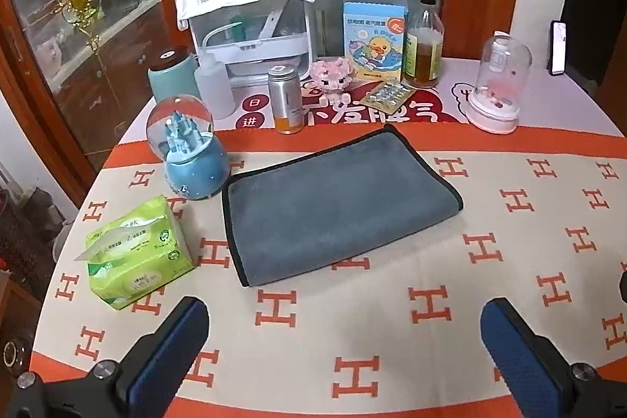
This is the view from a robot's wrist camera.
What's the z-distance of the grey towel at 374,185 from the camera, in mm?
Approximately 452 mm.

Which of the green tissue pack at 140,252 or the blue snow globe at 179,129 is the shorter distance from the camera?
It's the green tissue pack.

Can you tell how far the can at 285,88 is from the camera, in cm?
I'd say 49.4 cm.

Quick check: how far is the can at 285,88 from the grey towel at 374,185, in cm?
21.2 cm

